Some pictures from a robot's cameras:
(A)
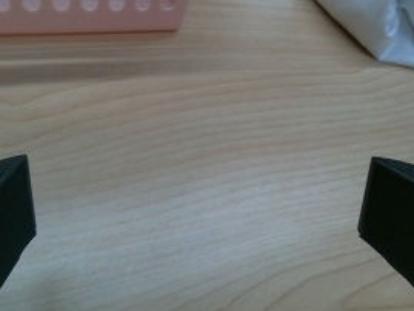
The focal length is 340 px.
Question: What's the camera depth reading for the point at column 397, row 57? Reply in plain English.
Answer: Relative to the camera, the point at column 397, row 57 sits at a depth of 249 mm.

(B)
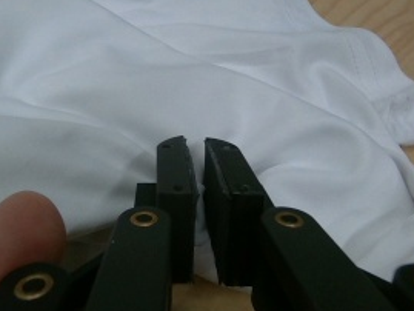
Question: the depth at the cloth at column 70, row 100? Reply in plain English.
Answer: The distance between the camera and the cloth at column 70, row 100 comes out to 104 mm.

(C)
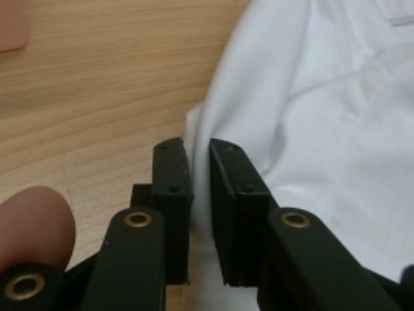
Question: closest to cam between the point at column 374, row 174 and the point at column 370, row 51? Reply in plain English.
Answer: Comparing the point at column 374, row 174 with the point at column 370, row 51, the nearer to the camera is the point at column 374, row 174.

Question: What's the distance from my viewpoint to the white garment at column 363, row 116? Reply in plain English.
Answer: The distance between the lens and the white garment at column 363, row 116 is 181 mm.

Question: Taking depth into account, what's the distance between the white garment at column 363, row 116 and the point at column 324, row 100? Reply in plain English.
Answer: Measured point to point, the white garment at column 363, row 116 and the point at column 324, row 100 are 22 mm apart.

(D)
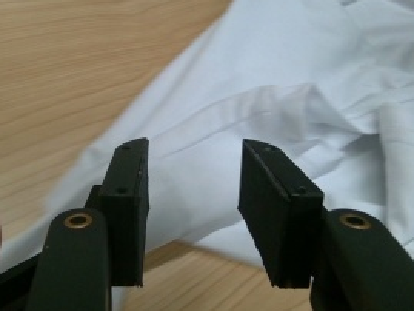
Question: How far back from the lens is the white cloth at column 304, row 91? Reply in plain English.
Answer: The white cloth at column 304, row 91 has a depth from the camera of 175 mm.

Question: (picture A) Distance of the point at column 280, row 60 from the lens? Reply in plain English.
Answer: The range from the camera to the point at column 280, row 60 is 224 mm.

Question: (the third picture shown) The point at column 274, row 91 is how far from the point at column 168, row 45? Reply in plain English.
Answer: The 3D distance between the point at column 168, row 45 and the point at column 274, row 91 comes to 63 mm.

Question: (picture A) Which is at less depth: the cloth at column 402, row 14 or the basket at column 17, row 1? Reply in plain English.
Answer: The nearer to the camera, of the cloth at column 402, row 14 and the basket at column 17, row 1, is the basket.

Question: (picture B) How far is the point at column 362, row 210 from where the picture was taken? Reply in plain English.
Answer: In camera coordinates, the point at column 362, row 210 has a depth of 108 mm.

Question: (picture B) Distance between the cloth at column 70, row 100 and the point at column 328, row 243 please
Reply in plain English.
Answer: Measured in 3D, the distance from the cloth at column 70, row 100 to the point at column 328, row 243 is 85 mm.

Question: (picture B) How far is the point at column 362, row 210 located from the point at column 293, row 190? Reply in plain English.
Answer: As the crow flies, the point at column 362, row 210 to the point at column 293, row 190 is 22 mm.

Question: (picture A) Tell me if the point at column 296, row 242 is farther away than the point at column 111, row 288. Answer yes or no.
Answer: yes

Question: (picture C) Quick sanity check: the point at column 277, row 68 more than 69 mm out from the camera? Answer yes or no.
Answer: yes

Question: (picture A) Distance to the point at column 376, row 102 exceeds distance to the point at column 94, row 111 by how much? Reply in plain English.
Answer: The point at column 376, row 102 is more remote from the camera than the point at column 94, row 111 by 61 mm.

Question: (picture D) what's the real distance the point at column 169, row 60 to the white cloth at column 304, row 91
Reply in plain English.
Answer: The straight-line distance between the point at column 169, row 60 and the white cloth at column 304, row 91 is 80 mm.

